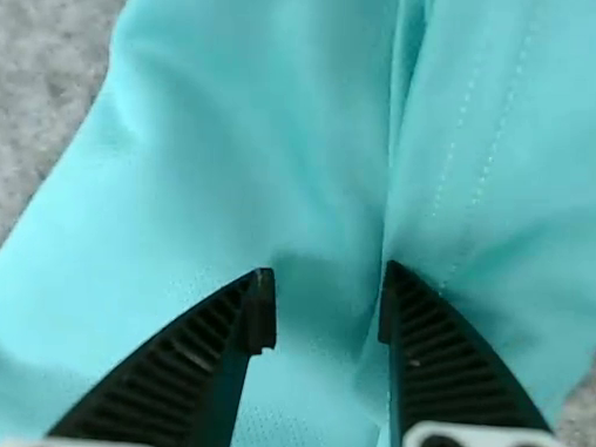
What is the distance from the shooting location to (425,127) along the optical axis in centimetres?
12.0

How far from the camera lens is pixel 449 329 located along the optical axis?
0.344 feet

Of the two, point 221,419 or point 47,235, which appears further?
point 47,235

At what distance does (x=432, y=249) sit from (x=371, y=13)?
5.8 centimetres

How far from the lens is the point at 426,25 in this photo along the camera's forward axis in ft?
0.374

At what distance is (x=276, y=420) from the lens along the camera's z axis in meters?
0.151

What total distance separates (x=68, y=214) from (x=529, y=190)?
119 mm

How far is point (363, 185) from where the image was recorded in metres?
0.129

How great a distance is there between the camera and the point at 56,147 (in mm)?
141

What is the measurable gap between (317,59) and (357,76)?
0.034ft

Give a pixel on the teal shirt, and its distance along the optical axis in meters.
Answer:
(283, 99), 0.127 meters

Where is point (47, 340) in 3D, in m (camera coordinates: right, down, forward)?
(-0.074, 0.034, 0.158)

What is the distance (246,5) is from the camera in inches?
4.84

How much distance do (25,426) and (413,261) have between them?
12.6cm

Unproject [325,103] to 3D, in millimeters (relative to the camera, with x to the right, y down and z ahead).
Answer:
(6, -28, 124)

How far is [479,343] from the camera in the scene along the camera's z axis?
0.101m

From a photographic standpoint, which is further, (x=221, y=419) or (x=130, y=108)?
(x=130, y=108)
